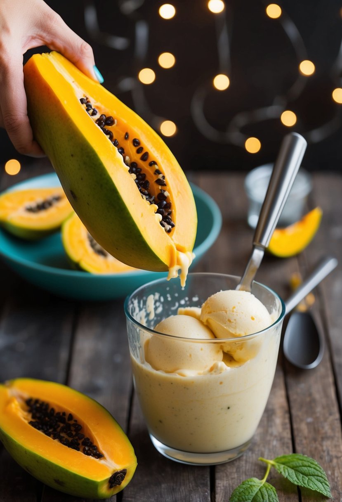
The scoop of ice cream seen at column 181, row 349 has a width of 55 mm.
As for the spoon bowl seen at column 303, row 341 and the scoop of ice cream seen at column 181, row 349, the farther away is the spoon bowl.
Measured from the camera, the metal spoon seen at column 274, row 202 is 714 mm away.
The spoon bowl seen at column 303, row 341 measures 38 mm across.
Based on the photo, the length of the papaya slice seen at column 111, row 167 is estimated at 188 mm.
